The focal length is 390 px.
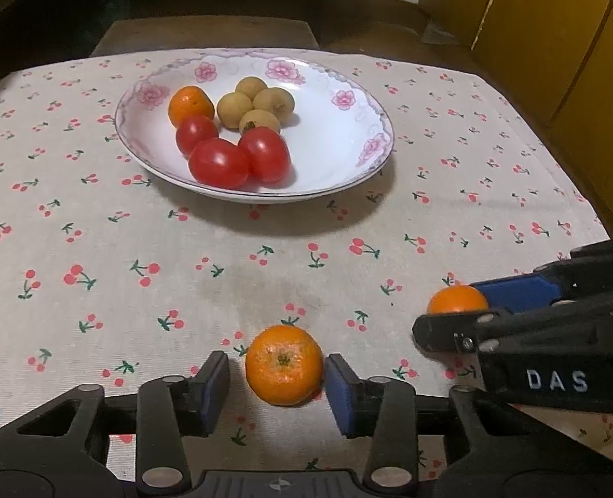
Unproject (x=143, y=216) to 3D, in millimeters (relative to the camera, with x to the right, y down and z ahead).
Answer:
(-94, -20, 211)

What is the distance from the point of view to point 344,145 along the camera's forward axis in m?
0.27

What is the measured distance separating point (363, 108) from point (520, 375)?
0.23 m

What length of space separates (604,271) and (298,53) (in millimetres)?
352

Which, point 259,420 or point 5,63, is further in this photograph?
point 5,63

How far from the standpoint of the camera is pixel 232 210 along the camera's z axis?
0.747ft

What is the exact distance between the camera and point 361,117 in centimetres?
27.9

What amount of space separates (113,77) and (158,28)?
0.17 metres

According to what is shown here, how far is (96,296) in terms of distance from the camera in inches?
6.89

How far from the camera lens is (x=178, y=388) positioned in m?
0.10

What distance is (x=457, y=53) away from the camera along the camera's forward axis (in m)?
1.11

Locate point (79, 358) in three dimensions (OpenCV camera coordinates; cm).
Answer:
(-10.6, 5.0, 15.4)

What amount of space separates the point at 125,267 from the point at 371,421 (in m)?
0.15

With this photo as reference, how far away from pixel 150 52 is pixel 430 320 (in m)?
0.37

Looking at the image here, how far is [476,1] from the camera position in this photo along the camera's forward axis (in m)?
0.94

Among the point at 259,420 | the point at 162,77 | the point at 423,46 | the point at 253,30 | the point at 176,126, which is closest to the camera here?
the point at 259,420

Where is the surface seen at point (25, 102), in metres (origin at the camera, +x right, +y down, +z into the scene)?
(-0.257, -0.143, 0.272)

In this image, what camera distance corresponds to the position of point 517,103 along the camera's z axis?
87.8cm

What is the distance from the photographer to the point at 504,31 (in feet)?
2.83

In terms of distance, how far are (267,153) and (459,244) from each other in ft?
0.45

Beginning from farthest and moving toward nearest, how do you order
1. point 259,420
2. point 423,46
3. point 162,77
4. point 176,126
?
point 423,46, point 162,77, point 176,126, point 259,420

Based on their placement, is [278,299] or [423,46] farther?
[423,46]

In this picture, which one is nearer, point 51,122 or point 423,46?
point 51,122
